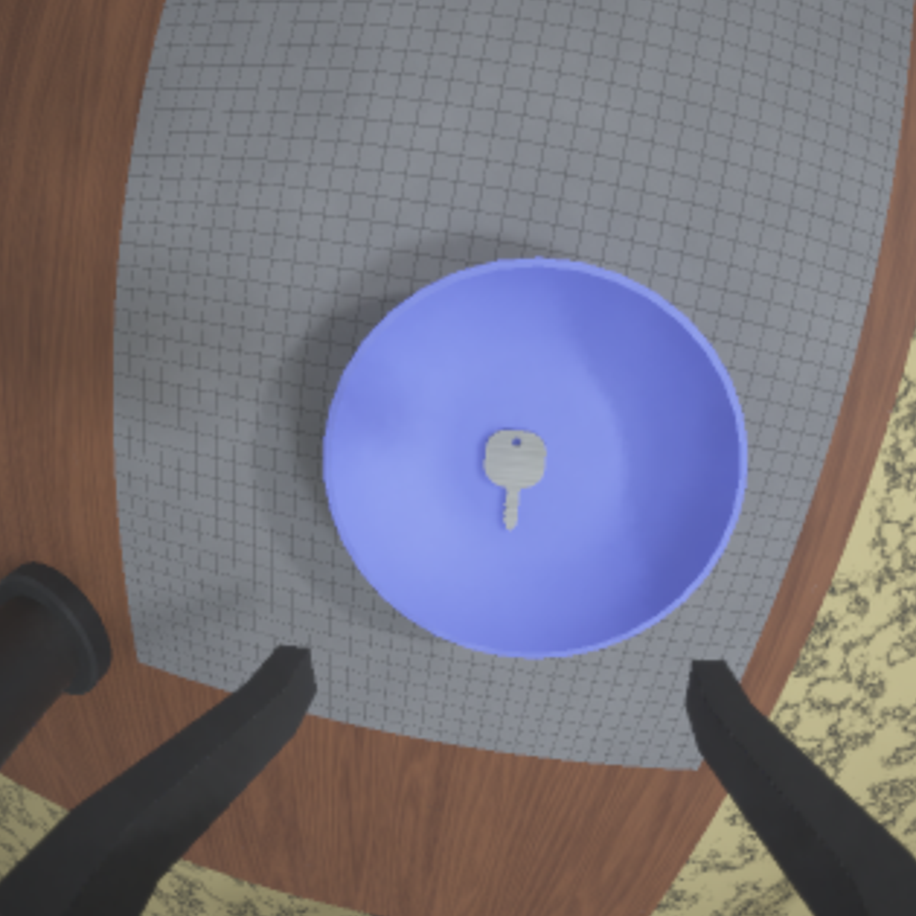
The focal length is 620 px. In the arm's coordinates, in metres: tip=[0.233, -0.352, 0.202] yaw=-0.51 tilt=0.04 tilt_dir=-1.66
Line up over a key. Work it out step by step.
Key: pixel (516, 466)
Going straight down, the gripper lands at: (513, 488)
Offset right in the image ~ 0.001 m
Offset up in the image ~ 0.010 m
Image right, in the arm's axes = (cos(yaw), sin(yaw)) = (cos(-0.51), sin(-0.51)) = (0.873, -0.488)
Image up, in the arm's axes = (-sin(yaw), cos(yaw)) = (0.488, 0.873)
Move = offset right * image right + offset up * image up = 0.001 * (0.873, -0.488) + 0.010 * (0.488, 0.873) = (0.006, 0.008) m
Goal = tip + move = (0.233, -0.352) + (0.006, 0.008) = (0.239, -0.344) m
Distance to move = sqrt(0.006**2 + 0.008**2) = 0.010 m
Lined up before moving (within 0.02 m)? 0.010 < 0.02, so yes
